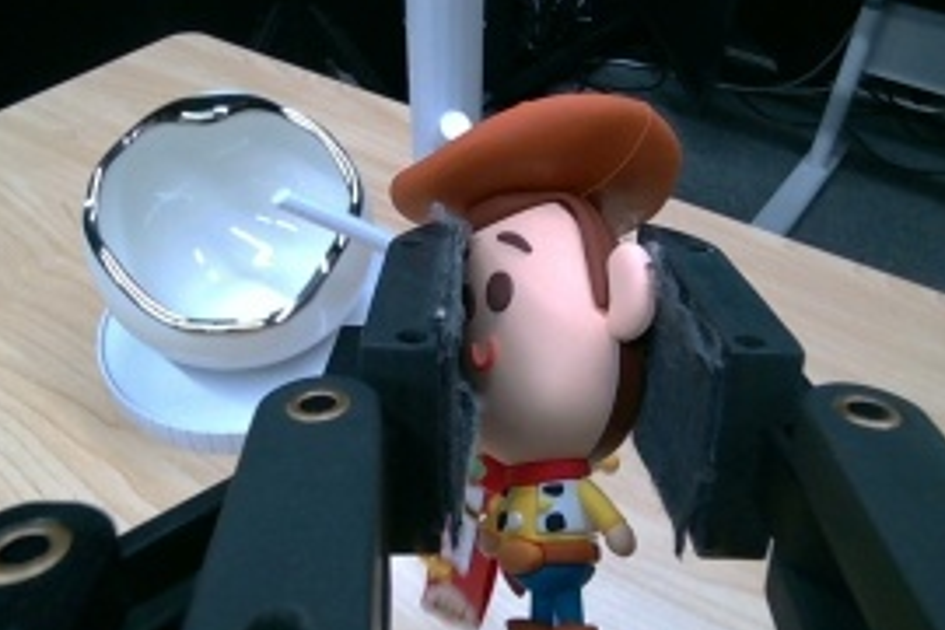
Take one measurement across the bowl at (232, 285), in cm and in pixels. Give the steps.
Physical span ≈ 12.4 cm
Opposite edges: (211, 97), (239, 365)
Apparent span = sqrt((239 - 211)^2 + (365 - 97)^2) = 269 px
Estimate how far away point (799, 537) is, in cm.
7.3
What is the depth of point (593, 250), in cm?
9.8
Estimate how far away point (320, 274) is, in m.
0.336
